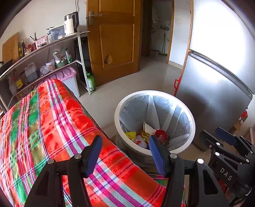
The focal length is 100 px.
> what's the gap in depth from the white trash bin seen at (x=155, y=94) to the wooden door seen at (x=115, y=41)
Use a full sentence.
Depth-wise, the wooden door seen at (x=115, y=41) exceeds the white trash bin seen at (x=155, y=94) by 63.7 centimetres.
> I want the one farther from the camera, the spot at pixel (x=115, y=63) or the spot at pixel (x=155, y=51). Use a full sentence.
When the spot at pixel (x=115, y=63) and the spot at pixel (x=155, y=51) are compared by camera distance, the farther is the spot at pixel (x=155, y=51).
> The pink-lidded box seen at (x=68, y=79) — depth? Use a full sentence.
The distance from the camera to the pink-lidded box seen at (x=68, y=79) comes out to 84.2 centimetres.
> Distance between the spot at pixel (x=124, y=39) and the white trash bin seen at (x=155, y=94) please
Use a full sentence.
The white trash bin seen at (x=155, y=94) lies at a distance from the spot at pixel (x=124, y=39) of about 112.8 centimetres.
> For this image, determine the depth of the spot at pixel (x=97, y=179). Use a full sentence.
The distance between the lens and the spot at pixel (x=97, y=179) is 11.6 centimetres.
